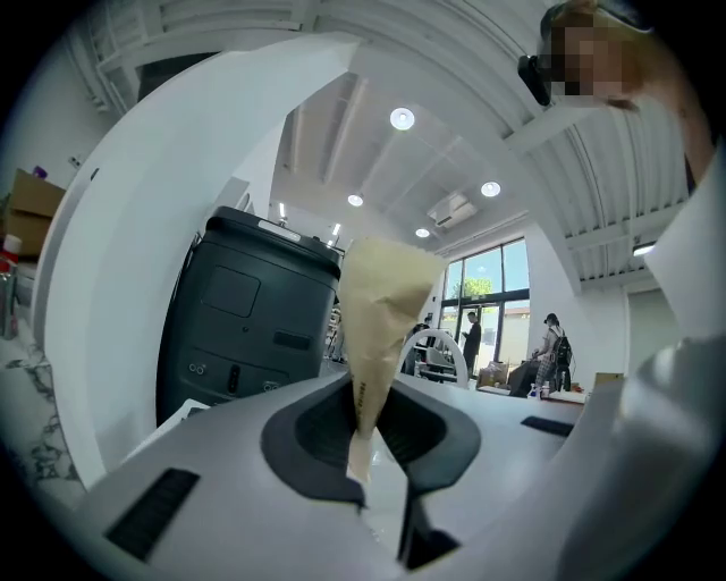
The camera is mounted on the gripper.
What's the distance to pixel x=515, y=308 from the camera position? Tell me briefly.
About 373 cm.
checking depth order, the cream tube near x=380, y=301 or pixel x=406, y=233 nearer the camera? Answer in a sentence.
The cream tube near x=380, y=301 is the nearer one.
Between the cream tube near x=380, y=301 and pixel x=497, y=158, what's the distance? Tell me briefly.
Roughly 539 cm in a straight line.
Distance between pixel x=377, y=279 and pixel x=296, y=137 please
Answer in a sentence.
I'd say 601 cm.
